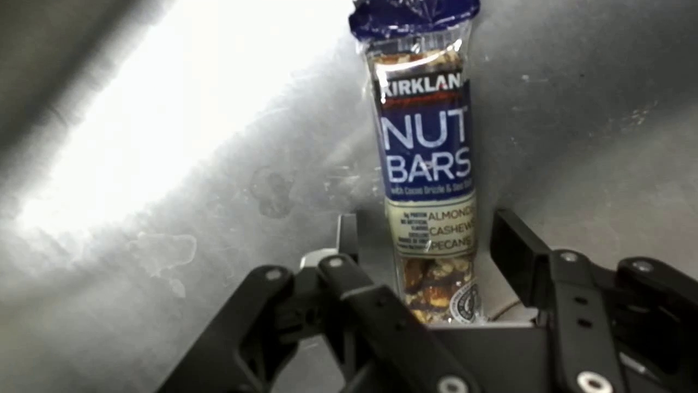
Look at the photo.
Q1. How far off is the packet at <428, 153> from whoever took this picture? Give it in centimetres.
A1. Around 14.0 cm.

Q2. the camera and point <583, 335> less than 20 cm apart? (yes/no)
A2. Yes.

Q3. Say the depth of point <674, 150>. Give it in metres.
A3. Around 0.148 m.

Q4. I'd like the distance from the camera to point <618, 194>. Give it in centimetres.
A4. Around 15.6 cm.

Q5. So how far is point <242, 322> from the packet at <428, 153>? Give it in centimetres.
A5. Around 8.2 cm.

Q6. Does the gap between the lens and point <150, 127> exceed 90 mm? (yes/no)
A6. Yes.

